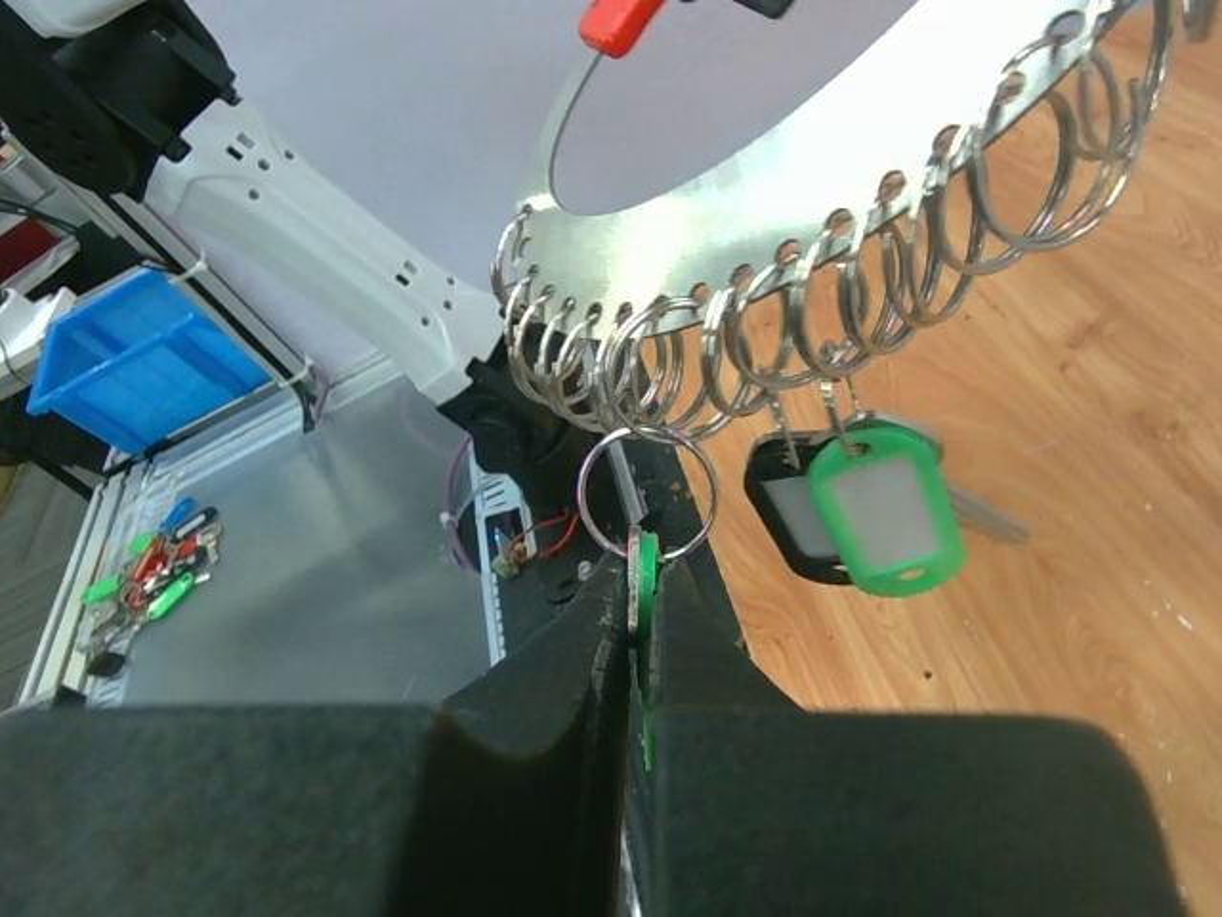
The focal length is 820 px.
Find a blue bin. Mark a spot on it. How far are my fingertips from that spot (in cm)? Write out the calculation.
Where the fingertips would meet: pixel (646, 562), depth: about 14.9 cm
Blue bin: pixel (144, 367), depth: about 84.7 cm
Forward = object depth - fingertip depth = 84.7 - 14.9 = 69.8 cm
Right of the fingertips: about -55.2 cm
Down from the fingertips: about -10.9 cm
Distance = sqrt(forward^2 + right^2 + down^2) = sqrt(69.8^2 + (-55.2)^2 + (-10.9)^2) = 89.7 cm
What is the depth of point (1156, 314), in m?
0.526
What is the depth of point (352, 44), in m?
0.657
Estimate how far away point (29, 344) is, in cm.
114.0
